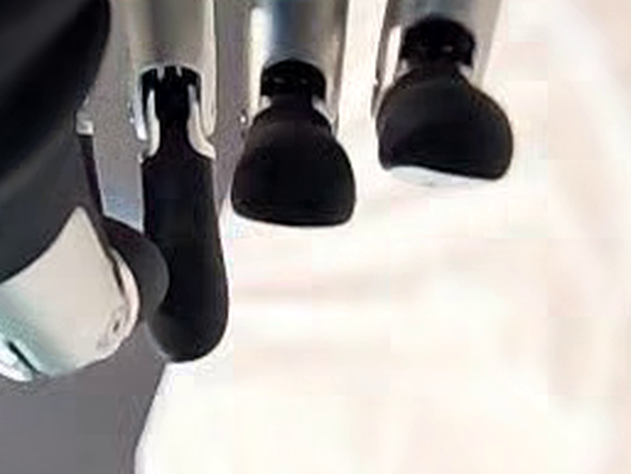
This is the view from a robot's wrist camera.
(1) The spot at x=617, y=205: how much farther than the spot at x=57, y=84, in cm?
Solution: The spot at x=617, y=205 sits 33.8 centimeters further back.
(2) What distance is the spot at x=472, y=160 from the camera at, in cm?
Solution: Approximately 13.1 centimeters.
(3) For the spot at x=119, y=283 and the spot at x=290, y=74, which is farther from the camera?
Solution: My answer is the spot at x=290, y=74.
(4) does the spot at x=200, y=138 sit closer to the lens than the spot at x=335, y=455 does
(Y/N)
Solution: Y
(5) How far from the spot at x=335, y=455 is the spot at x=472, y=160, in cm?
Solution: I'd say 47.8 centimeters.
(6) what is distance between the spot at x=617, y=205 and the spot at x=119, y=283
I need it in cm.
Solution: approx 34.6 centimeters
